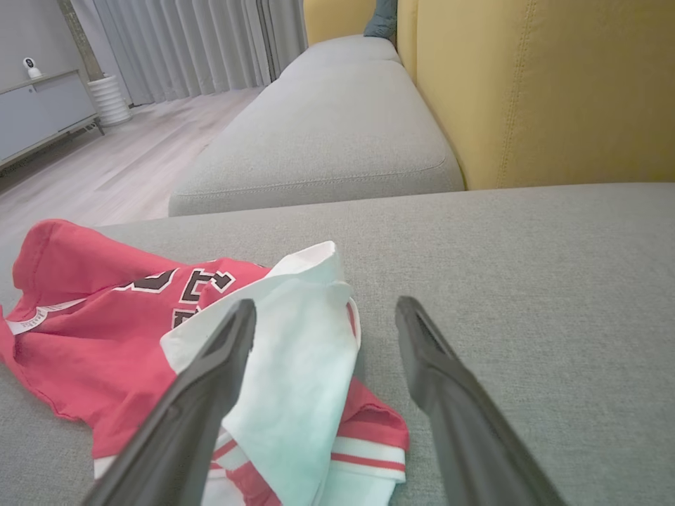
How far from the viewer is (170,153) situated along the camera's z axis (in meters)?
2.08

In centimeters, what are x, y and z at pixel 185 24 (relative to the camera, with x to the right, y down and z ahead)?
(-145.0, -217.2, 333.8)

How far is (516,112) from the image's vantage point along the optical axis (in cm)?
49.4

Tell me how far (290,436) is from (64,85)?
3.28 m

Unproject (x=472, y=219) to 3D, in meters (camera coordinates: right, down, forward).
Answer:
(0.137, -0.033, 0.362)

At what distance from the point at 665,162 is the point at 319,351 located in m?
0.59

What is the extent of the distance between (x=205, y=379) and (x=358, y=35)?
2.75 metres

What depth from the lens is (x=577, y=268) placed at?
0.28 meters

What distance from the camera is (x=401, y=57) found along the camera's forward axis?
71.61 inches

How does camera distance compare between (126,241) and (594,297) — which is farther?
(126,241)

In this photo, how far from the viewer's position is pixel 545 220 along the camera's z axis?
34.7cm

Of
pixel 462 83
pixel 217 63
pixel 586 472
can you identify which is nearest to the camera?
pixel 586 472

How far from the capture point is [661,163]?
19.51 inches

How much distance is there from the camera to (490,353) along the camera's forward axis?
0.22 metres

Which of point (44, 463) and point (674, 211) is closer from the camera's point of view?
point (44, 463)

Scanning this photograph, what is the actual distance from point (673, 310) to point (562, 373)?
0.348 ft

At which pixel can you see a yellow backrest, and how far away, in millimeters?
(573, 85), 450 millimeters

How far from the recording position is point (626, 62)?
0.43m
